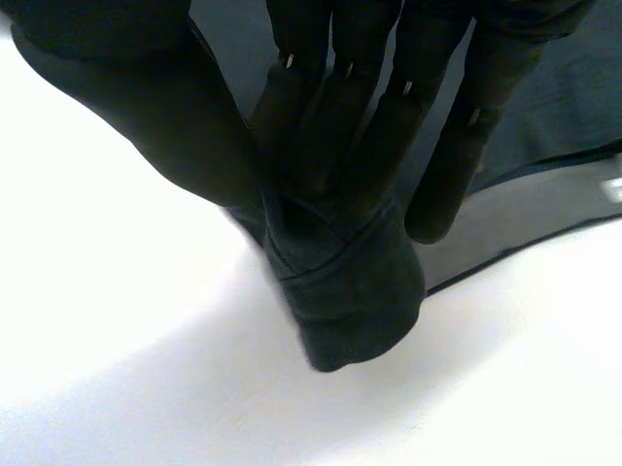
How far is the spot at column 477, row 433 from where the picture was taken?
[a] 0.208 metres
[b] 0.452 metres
[a] 0.208 metres
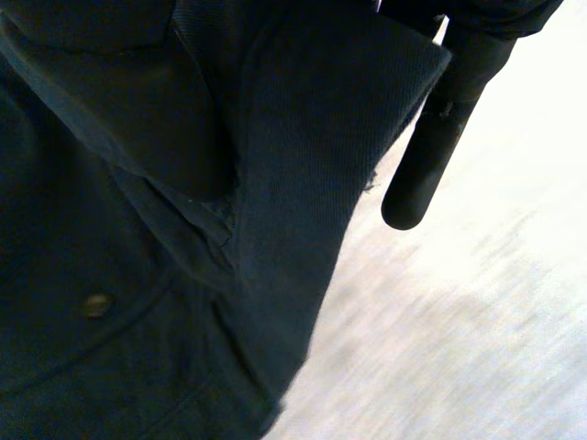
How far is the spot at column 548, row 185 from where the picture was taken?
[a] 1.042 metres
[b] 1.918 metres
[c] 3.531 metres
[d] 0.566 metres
[d] 0.566 metres
